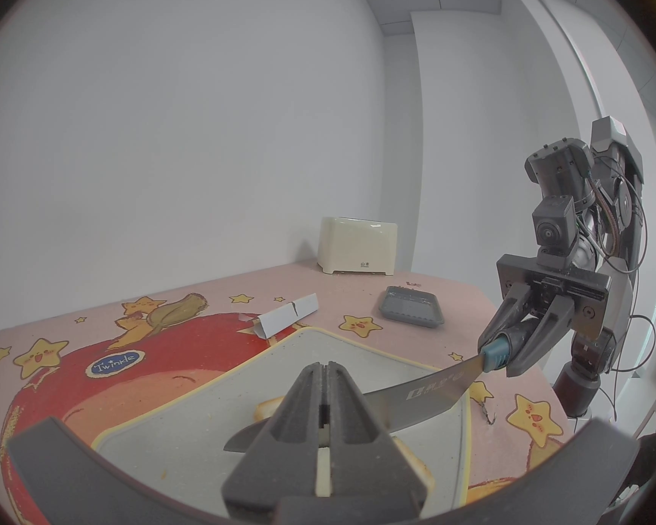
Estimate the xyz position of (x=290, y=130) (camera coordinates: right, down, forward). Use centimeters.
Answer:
(-11.0, -40.3, 53.3)

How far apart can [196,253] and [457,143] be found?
150.3cm

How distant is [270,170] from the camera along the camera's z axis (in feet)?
1.65

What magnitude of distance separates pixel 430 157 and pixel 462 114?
390 millimetres

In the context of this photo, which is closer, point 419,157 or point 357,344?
point 357,344

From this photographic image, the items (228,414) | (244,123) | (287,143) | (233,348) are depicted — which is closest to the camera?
(228,414)

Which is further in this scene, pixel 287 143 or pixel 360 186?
pixel 360 186

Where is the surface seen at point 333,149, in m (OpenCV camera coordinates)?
(0.024, -0.462, 0.749)

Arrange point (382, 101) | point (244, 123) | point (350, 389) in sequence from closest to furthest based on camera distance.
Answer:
1. point (350, 389)
2. point (244, 123)
3. point (382, 101)

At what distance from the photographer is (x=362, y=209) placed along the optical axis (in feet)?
3.62

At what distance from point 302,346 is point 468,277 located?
1342mm

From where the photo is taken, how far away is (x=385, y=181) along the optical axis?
137.7cm

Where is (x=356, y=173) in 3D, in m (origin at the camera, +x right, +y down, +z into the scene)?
(0.150, -0.459, 0.970)

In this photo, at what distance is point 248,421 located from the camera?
0.354 ft

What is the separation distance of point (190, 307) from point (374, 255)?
47.3cm

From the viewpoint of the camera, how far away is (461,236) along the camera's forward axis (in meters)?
1.14

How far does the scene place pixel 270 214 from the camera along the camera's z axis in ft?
1.75

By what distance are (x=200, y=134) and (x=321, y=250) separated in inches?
17.01

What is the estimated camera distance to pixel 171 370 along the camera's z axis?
5.38 inches

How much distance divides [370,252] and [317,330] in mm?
366

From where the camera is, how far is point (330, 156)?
740 mm

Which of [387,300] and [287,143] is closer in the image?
[387,300]

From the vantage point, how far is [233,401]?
123mm
